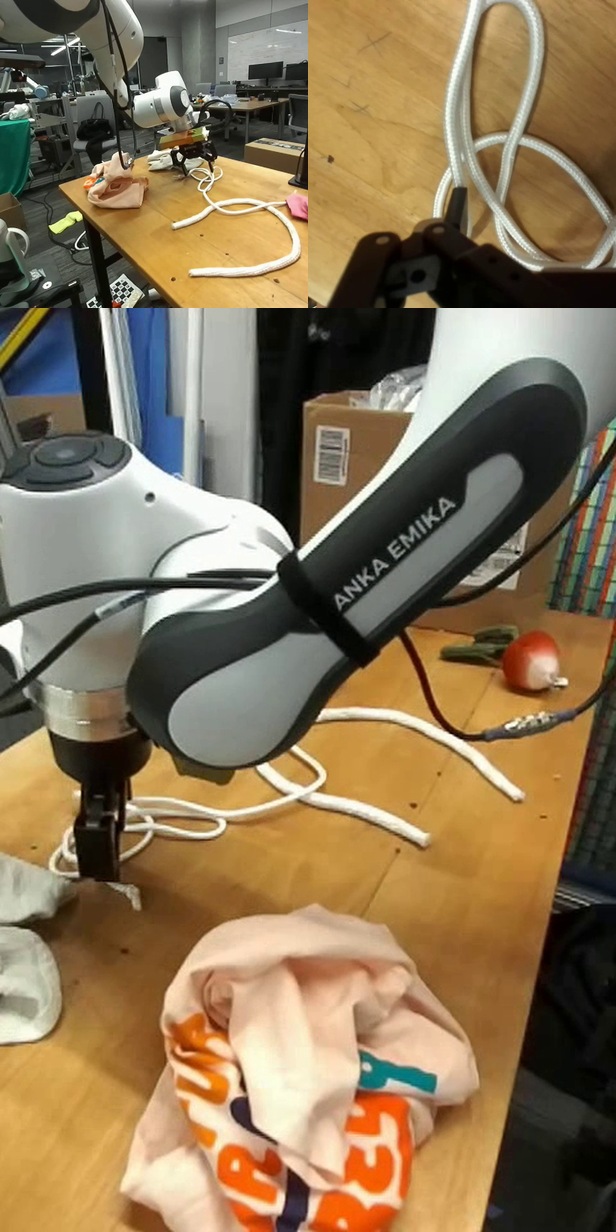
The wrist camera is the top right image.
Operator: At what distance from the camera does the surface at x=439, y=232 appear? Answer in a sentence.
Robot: It's about 11.4 centimeters away.
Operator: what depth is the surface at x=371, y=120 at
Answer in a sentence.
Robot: The surface at x=371, y=120 sits about 19.3 centimeters away.
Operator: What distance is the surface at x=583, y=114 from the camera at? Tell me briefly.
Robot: About 14.9 centimeters.
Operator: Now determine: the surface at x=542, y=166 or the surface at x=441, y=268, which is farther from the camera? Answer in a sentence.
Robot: I'd go with the surface at x=542, y=166.
